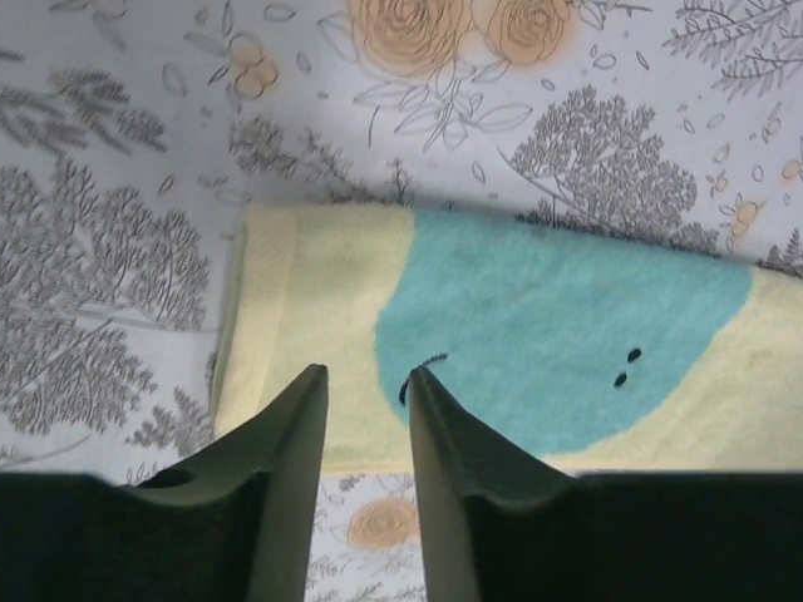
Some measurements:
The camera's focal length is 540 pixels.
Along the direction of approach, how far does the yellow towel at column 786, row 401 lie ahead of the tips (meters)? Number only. 0.080
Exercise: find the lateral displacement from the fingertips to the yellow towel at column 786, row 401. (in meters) right: 0.244
